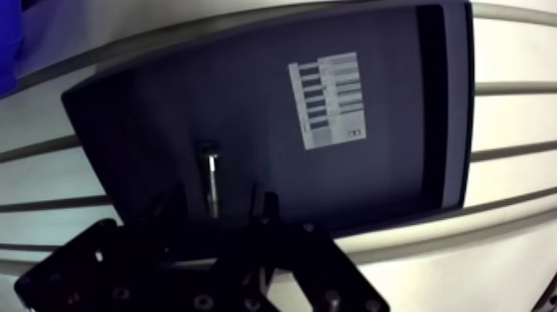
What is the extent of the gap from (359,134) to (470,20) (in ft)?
0.29

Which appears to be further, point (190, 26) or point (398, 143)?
point (398, 143)

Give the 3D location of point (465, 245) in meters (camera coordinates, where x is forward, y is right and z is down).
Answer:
(0.225, 0.159, 0.067)

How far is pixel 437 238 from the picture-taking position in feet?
0.76

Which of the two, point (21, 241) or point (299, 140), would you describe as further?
point (21, 241)

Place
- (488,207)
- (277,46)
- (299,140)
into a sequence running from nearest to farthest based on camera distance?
(277,46), (299,140), (488,207)

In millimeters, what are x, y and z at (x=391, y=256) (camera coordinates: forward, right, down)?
(231, 92, 72)

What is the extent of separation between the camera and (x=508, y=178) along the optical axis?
7.93 inches

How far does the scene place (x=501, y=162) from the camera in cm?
19.4

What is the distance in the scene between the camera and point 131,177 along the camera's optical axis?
183mm

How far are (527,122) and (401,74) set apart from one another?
119mm

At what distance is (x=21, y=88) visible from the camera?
165mm

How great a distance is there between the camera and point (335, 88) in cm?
16.1

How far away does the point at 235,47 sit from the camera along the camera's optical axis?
0.15 metres

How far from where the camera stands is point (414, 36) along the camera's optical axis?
0.14m

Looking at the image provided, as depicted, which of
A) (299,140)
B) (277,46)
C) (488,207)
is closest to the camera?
(277,46)

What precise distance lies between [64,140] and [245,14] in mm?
150

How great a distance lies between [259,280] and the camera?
10.1cm

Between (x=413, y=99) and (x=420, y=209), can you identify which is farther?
(x=420, y=209)

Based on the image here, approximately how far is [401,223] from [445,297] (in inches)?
5.59

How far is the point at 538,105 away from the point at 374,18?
0.15 metres

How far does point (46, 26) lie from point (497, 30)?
0.28 m

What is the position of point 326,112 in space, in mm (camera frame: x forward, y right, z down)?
(168, 28, -28)
